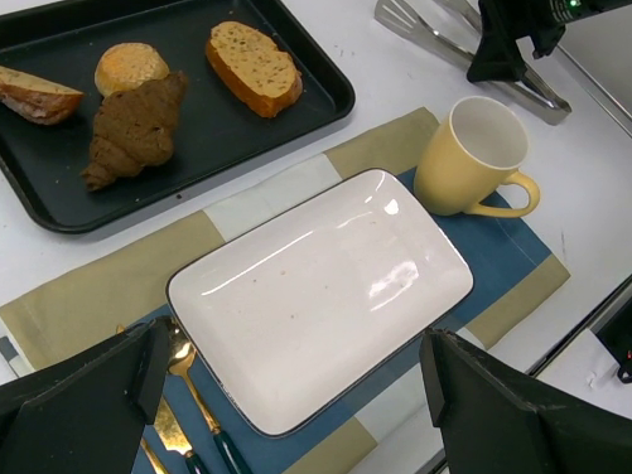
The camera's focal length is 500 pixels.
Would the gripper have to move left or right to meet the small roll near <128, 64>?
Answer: My answer: left.
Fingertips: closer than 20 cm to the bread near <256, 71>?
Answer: no
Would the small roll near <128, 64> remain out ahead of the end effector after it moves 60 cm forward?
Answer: no
